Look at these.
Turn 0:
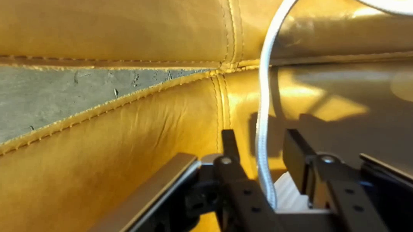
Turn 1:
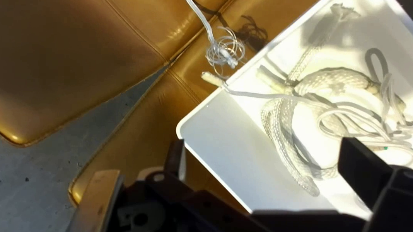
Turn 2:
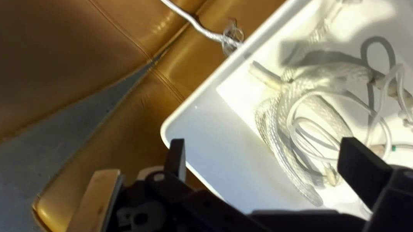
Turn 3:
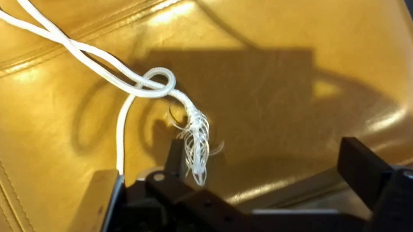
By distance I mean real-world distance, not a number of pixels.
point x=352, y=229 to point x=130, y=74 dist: 8.4in
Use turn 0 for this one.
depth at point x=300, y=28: 7.7in
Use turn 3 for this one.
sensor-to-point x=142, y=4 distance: 9.9in
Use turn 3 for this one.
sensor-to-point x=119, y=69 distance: 10.0in
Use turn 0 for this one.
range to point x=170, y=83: 8.2in
